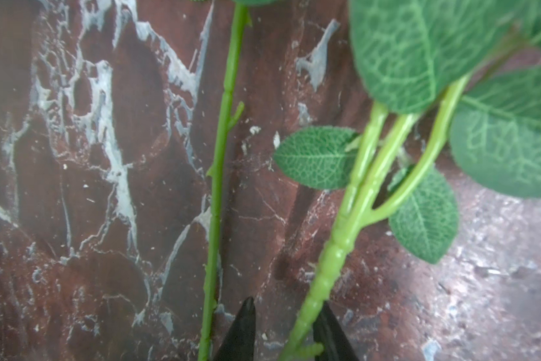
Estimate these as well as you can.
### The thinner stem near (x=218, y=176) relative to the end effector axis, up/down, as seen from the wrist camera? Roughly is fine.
That's 4 cm up, gripper frame.

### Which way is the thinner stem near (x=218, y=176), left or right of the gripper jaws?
Left, that's it.

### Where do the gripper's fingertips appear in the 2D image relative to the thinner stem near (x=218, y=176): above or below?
In the 2D image, the gripper's fingertips are below the thinner stem near (x=218, y=176).

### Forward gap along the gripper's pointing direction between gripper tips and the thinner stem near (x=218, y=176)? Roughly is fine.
4 cm forward.

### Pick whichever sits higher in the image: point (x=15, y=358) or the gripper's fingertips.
In the image, the gripper's fingertips appear higher than point (x=15, y=358).

